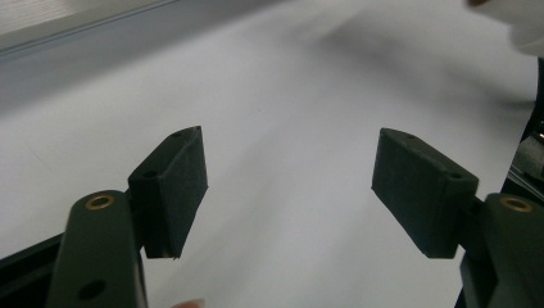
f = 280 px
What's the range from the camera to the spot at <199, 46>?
approx. 0.227 meters
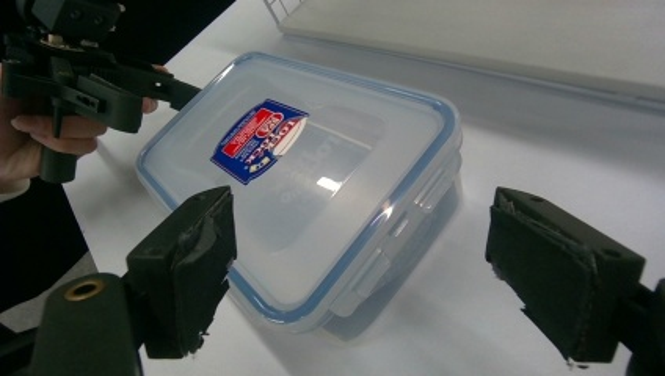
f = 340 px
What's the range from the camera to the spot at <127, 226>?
approx. 0.312 meters
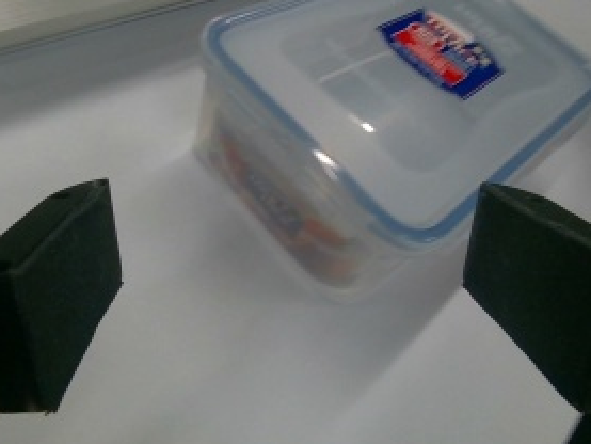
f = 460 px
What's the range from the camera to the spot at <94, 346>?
approx. 0.166 meters
